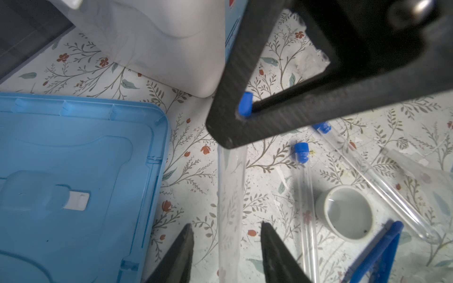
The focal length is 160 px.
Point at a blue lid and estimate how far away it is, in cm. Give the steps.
Position in the image: (301, 146)
Opposite edges: (300, 142), (304, 162)
Size in pixels = √((304 - 300)² + (162 - 142)²) = 20 px
Real size ≈ 2.3 cm
Depth = focal length × real size / size in pixels = 160 × 2.3 / 20 = 18.4 cm
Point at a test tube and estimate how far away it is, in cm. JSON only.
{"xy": [387, 192], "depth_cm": 17.9}
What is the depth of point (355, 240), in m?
0.14
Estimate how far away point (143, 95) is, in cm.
23.7
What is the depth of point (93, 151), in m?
0.21
